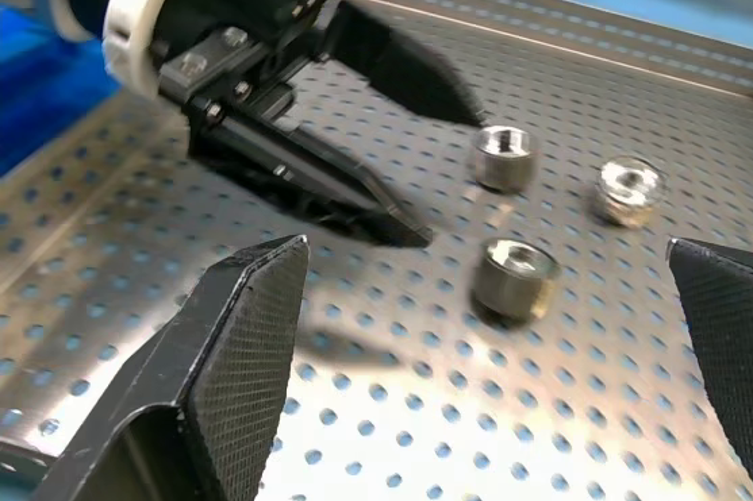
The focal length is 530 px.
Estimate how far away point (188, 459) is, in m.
0.059
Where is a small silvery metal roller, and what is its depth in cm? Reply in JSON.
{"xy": [632, 189], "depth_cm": 29.4}
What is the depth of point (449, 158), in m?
0.315
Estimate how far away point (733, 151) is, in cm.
37.1
